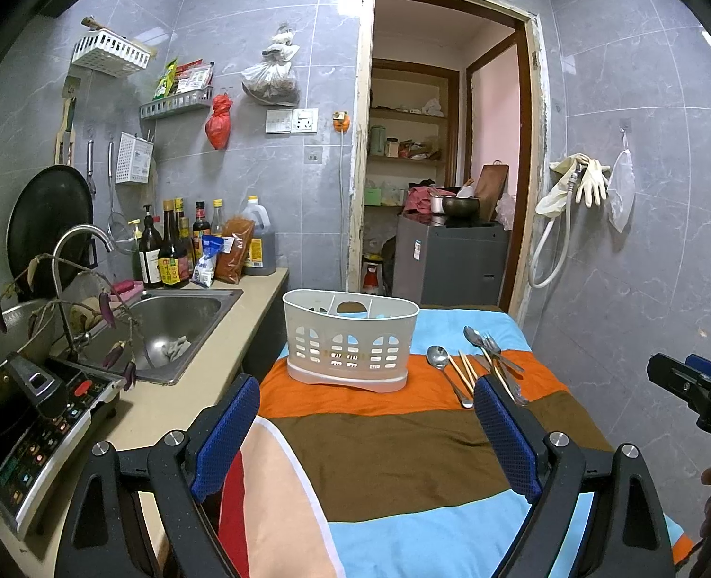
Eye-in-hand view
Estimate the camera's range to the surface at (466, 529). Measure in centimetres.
19.5cm
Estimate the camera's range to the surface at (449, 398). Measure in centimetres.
40.2cm
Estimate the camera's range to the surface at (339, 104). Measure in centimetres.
82.5cm
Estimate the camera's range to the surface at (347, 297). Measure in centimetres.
44.1cm
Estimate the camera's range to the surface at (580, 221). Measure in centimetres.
84.3cm
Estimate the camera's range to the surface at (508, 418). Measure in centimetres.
7.7cm
